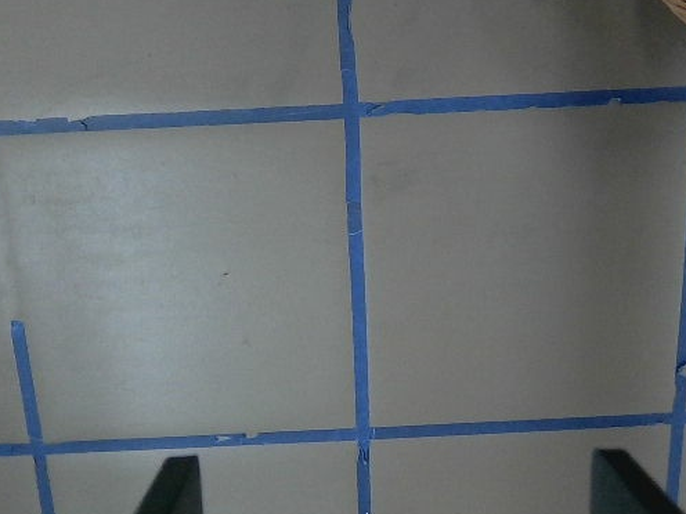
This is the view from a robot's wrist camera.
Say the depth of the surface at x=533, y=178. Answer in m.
0.436
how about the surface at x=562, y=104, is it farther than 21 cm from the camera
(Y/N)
Y.
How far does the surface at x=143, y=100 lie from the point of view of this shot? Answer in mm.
422
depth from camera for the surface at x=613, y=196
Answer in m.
0.439
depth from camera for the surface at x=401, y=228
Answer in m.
0.444
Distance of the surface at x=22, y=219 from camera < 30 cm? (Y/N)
N.
